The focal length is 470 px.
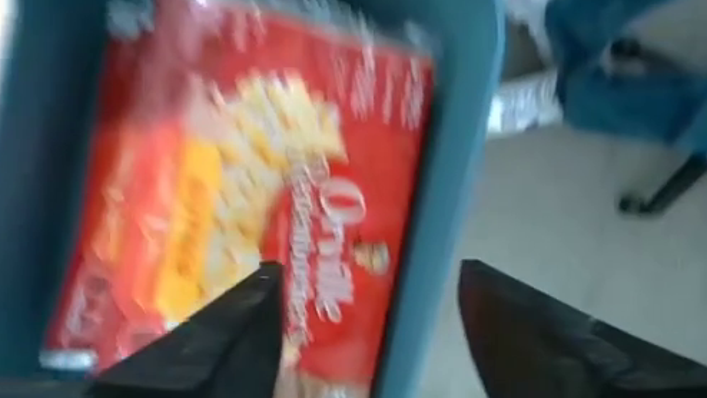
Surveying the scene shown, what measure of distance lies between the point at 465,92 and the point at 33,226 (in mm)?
209

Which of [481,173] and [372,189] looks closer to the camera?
[372,189]

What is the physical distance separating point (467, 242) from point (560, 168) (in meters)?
0.315

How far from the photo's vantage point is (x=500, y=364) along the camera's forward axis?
8.6 centimetres

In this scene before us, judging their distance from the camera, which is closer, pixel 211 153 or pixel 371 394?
pixel 211 153

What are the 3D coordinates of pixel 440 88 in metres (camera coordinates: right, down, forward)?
(0.034, -0.045, 0.189)

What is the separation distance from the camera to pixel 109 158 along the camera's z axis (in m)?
0.217

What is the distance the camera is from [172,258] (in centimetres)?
16.4

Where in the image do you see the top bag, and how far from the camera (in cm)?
[256, 202], 17.1 cm

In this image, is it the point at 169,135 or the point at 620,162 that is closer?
the point at 169,135

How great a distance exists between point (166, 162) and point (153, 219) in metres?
0.021

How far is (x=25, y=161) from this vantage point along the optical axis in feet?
0.666

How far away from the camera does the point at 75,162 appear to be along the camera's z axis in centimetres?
23.6

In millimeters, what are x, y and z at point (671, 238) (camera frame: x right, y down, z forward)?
(878, 109, 1310)

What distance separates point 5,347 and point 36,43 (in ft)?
0.463

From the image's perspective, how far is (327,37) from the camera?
0.176 metres

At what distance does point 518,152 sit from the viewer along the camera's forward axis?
1.201 m

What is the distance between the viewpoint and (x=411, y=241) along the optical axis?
0.613ft
